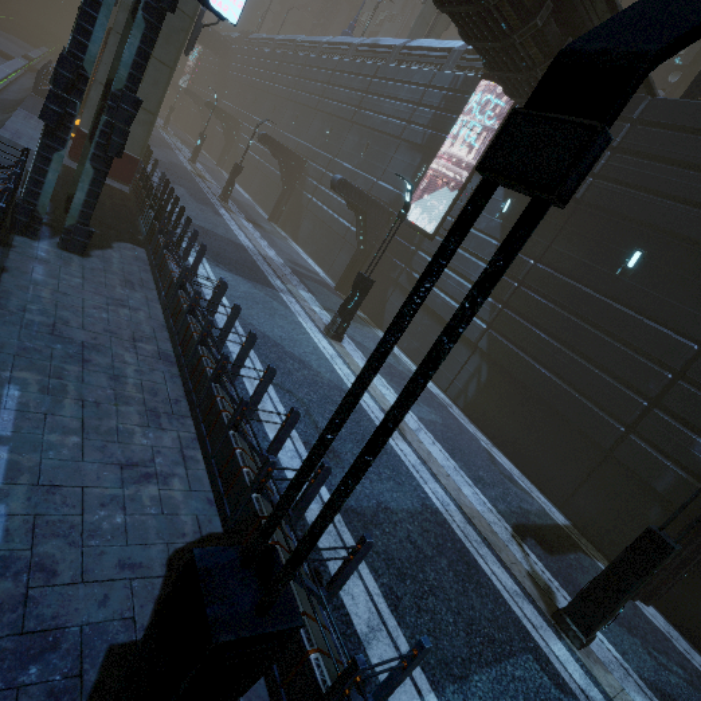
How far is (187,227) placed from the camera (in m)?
13.9

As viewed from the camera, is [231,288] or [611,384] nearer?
[611,384]

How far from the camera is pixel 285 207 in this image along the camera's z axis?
3192 cm

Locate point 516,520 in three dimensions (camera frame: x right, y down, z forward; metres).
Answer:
(4.15, 4.24, 10.27)

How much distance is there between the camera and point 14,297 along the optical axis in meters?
7.68

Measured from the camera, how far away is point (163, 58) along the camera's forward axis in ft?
55.4

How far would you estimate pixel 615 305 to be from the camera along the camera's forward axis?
41.3ft

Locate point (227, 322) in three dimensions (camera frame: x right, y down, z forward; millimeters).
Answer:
(-2570, -560, 9326)

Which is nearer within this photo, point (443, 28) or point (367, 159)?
point (367, 159)

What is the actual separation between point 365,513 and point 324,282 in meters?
17.3

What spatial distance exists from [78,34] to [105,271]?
4.47m

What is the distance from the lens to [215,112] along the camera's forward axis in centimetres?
4290

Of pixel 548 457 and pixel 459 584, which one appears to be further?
pixel 548 457

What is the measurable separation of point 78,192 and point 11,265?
222cm

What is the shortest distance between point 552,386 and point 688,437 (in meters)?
3.85

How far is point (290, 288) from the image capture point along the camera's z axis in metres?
18.3

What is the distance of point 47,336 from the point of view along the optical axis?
7.22 meters

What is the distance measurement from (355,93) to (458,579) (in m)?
29.4

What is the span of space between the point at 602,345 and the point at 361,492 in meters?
9.16

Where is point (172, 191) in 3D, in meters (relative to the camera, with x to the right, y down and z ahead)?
(-6.45, -5.78, 16.49)

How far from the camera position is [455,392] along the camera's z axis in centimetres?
1646

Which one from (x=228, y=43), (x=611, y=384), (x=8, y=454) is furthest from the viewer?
(x=228, y=43)

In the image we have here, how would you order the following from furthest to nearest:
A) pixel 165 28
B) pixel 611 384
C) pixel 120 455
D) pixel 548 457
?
pixel 165 28
pixel 548 457
pixel 611 384
pixel 120 455
